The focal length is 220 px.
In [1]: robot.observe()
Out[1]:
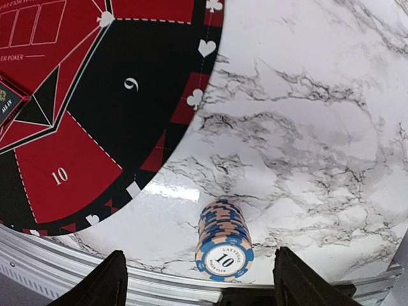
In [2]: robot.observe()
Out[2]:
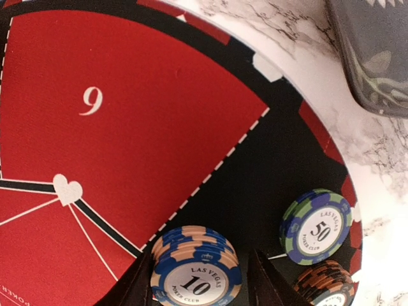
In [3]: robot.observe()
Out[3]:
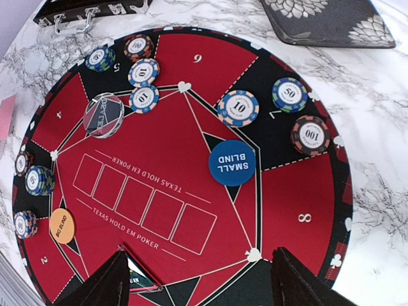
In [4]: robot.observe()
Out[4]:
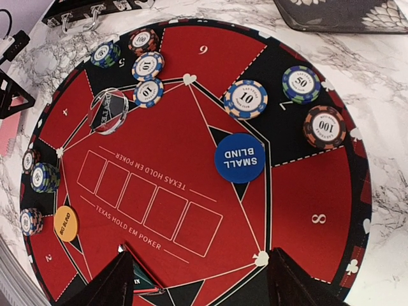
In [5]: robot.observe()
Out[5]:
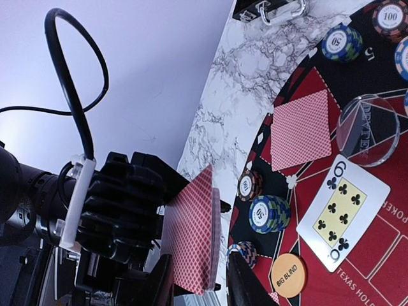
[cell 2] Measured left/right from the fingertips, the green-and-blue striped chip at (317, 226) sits 55 mm to the right.
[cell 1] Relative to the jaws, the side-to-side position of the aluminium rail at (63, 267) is 168 mm to the left.
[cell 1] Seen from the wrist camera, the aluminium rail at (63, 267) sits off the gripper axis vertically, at 136 mm down.
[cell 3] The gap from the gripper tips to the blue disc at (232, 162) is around 140 mm.
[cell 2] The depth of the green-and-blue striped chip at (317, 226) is 90 mm.
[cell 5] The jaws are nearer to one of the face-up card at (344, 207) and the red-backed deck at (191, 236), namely the red-backed deck.
